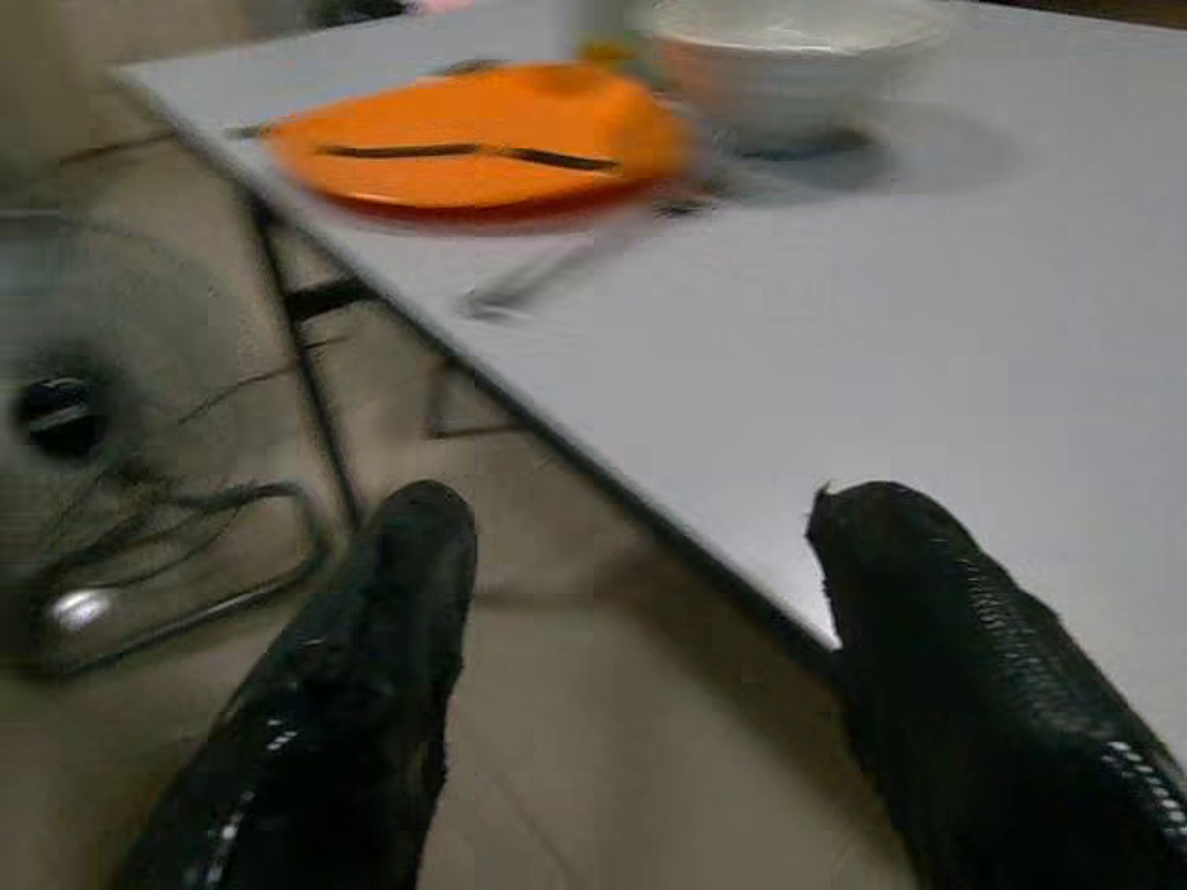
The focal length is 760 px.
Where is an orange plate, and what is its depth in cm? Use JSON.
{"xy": [579, 110], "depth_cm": 47.5}
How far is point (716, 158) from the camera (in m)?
0.407
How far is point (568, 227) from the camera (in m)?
0.365
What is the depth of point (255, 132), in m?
0.485
